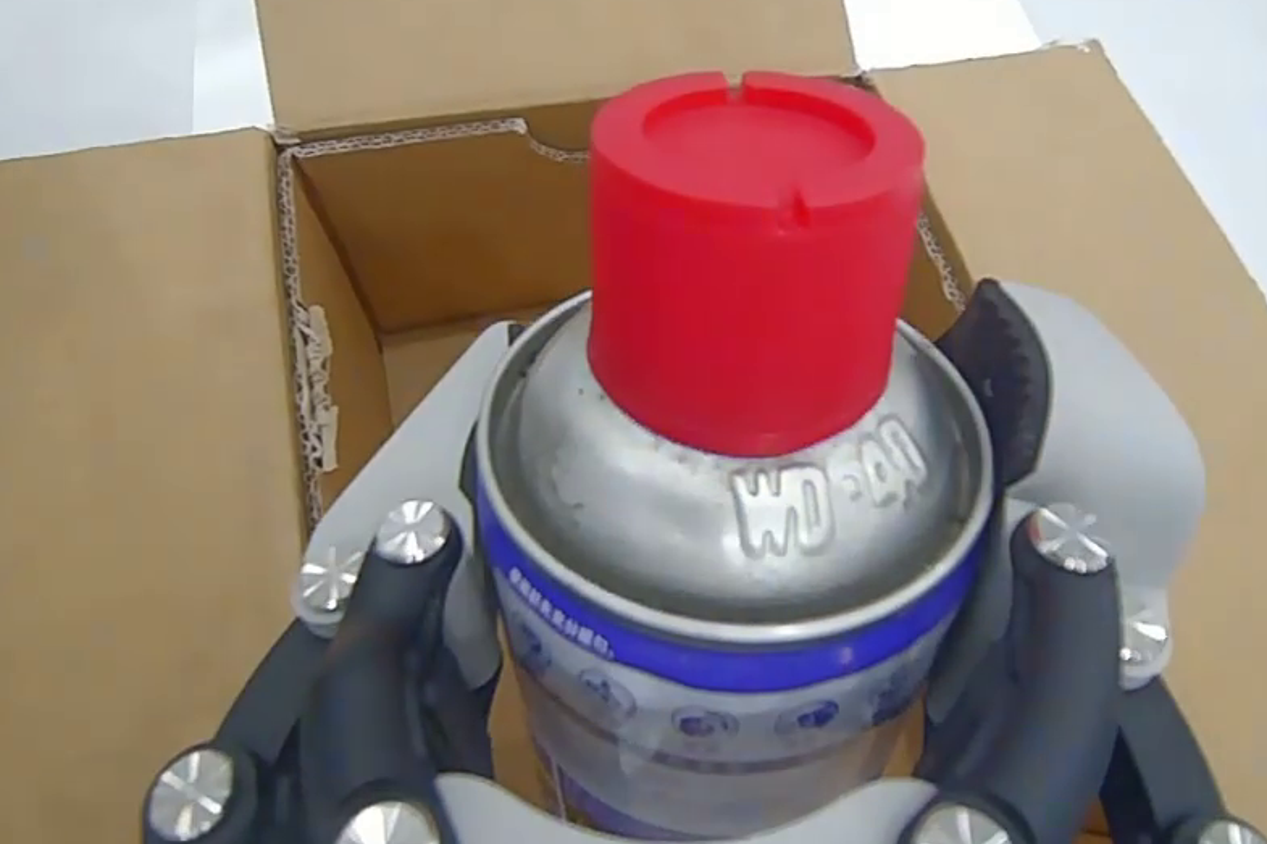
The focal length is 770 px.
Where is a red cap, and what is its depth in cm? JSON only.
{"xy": [754, 218], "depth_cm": 6.9}
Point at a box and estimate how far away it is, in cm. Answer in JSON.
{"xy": [86, 478], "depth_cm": 20.4}
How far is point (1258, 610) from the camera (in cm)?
24.8
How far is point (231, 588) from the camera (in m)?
0.201
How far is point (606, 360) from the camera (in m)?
0.085
